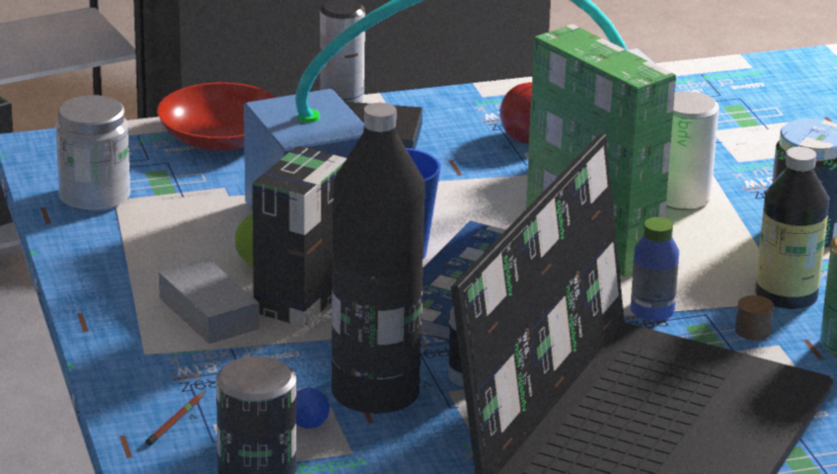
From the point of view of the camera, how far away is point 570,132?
9.036 feet

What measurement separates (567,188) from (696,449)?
0.282 m

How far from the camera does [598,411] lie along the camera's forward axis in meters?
2.502

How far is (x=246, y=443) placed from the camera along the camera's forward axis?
235.6cm

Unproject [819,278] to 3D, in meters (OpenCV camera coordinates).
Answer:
(0.426, 0.045, 2.711)

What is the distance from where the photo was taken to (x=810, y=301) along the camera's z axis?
271.1 centimetres

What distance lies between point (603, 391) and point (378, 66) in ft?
5.296

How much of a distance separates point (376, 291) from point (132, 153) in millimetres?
636

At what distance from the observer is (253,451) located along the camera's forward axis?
7.741 ft

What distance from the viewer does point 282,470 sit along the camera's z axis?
2382 mm

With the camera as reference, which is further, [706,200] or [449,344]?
[706,200]

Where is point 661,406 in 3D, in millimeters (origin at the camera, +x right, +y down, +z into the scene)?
(239, 166, 2512)

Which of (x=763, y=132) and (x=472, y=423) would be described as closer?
(x=472, y=423)

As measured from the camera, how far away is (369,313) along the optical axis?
2.457 metres

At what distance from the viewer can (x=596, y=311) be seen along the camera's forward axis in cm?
258.3

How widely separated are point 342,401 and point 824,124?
65.9cm

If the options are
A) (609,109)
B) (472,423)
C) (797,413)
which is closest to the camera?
(472,423)
